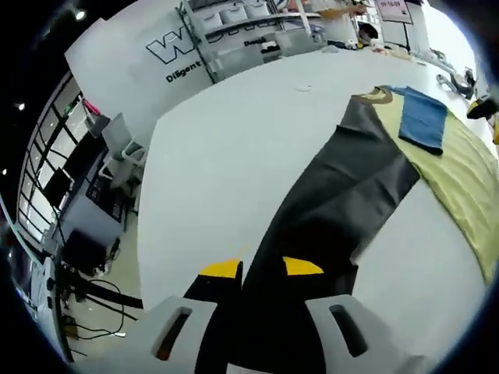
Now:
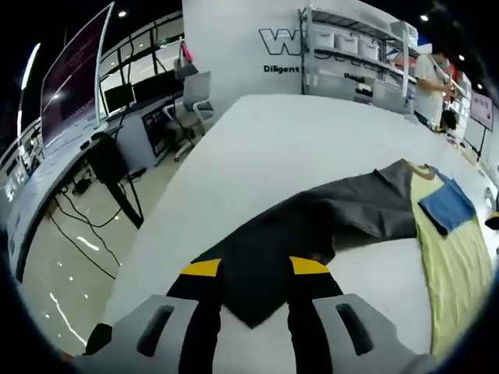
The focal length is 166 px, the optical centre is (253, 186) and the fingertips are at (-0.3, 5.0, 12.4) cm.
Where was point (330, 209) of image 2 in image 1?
[330, 223]
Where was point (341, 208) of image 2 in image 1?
[338, 213]
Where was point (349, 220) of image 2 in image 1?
[355, 222]
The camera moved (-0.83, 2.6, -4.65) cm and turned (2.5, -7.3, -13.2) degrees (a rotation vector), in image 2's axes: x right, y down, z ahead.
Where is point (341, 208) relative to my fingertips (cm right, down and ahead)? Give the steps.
Same point in image 1: (338, 213)
Lens distortion: significant, but it mostly cancels in the depth
Corrected for the turn = (338, 213) rotated by (-2.5, 7.3, 13.2) degrees = (357, 246)
Parallax in y = 246 - 208 = 38 px
Pixels from centre = 246 - 186 = 60 px
Depth = (focal length · move down - pixels from centre · move ahead) / parallax = (166 · 2.6 - 60 · (-4.65)) / 38 = (431.6 - (-279)) / 38 = 710.6 / 38 = 18.7 cm
Right of the camera ≈ 11.1 cm
Down from the camera ≈ 2.7 cm
Offset = (right, down, depth) - fingertips = (11.1, 2.7, 18.7) - (-0.3, 5.0, 12.4) = (11.4, -2.3, 6.3) cm
Is that point where the fingertips would close? no
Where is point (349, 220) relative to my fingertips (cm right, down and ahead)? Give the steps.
Same point in image 1: (355, 222)
Lens distortion: too large to triangulate
Depth by eye ≈ 16.6 cm
Right of the camera ≈ 11.1 cm
Down from the camera ≈ 3.9 cm
Offset = (right, down, depth) - fingertips = (11.1, 3.9, 16.6) - (-0.3, 5.0, 12.4) = (11.4, -1.1, 4.2) cm
Is that point where the fingertips would close? no
